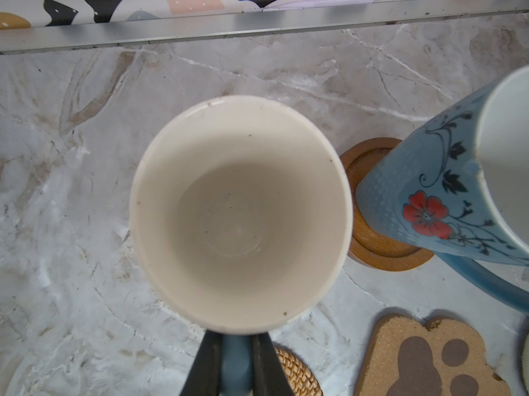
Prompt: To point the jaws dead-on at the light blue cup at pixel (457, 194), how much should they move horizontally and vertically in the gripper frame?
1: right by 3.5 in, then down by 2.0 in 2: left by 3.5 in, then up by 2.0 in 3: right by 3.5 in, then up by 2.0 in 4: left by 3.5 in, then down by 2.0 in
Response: 3: right by 3.5 in, then up by 2.0 in

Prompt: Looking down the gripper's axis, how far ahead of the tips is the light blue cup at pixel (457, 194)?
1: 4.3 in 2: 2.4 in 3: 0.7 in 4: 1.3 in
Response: 3: 0.7 in

